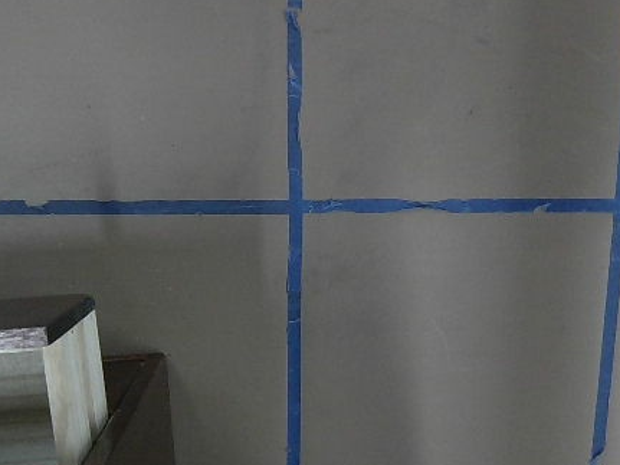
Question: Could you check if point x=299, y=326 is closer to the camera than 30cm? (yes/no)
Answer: no

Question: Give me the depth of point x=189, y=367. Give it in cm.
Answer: Estimated at 49.1cm.

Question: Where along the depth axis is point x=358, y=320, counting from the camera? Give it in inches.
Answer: It's 19.5in away.

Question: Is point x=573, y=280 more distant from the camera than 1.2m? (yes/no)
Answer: no

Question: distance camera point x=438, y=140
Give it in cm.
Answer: Approximately 48.4cm.

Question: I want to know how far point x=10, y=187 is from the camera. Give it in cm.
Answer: 46.8cm, roughly.

